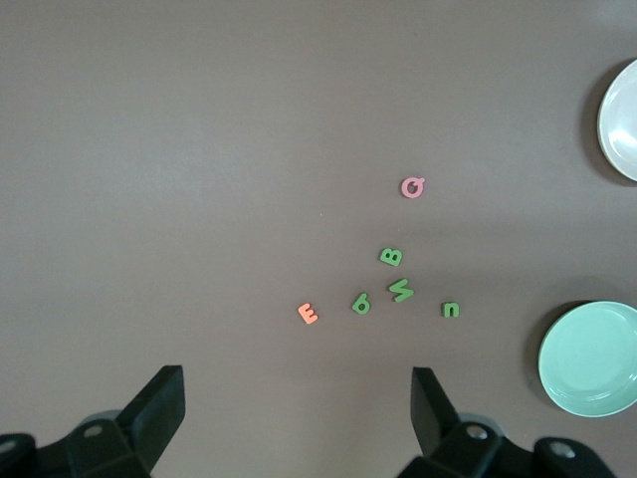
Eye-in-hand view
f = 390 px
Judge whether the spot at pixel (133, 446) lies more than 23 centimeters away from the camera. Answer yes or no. no
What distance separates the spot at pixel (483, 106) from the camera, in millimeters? approximately 599 millimeters
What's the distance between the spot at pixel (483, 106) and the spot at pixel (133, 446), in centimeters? approximately 63.7 centimeters
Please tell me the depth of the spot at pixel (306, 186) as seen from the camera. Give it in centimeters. approximately 60.9 centimeters
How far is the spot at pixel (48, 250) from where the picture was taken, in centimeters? approximately 61.3 centimeters
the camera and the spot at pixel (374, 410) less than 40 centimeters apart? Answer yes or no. no
